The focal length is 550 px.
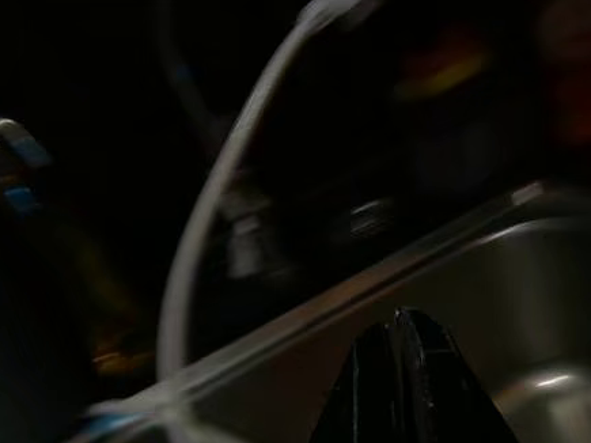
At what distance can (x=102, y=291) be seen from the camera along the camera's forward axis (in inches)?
18.07

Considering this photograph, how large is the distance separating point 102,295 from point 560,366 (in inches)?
15.37

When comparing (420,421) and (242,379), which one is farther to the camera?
(242,379)

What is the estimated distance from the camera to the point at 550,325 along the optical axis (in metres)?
0.441

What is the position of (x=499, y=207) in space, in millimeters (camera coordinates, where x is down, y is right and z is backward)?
(-12, 164, -431)

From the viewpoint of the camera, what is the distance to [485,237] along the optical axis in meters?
0.420

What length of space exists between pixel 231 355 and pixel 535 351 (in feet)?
0.853

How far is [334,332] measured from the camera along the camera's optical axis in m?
0.408

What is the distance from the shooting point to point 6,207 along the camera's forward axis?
1.309 ft

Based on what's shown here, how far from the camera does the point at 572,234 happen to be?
395 mm

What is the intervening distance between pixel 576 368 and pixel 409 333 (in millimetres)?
431

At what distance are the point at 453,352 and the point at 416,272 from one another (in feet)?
1.117

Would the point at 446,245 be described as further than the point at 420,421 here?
Yes

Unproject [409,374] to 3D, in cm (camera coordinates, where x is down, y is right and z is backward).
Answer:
(2.3, 1.7, -8.1)

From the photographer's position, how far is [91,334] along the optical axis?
0.452m

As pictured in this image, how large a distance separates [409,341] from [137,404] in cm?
38.3

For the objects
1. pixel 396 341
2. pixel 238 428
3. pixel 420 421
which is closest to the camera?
pixel 420 421

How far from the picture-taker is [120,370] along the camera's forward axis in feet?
1.530

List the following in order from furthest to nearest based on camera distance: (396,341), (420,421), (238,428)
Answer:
(238,428)
(396,341)
(420,421)

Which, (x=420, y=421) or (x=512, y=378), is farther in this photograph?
(x=512, y=378)

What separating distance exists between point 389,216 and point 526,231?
0.140 metres

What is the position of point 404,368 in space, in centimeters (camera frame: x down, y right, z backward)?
(2.3, 1.7, -8.2)

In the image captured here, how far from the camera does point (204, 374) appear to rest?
37.8cm
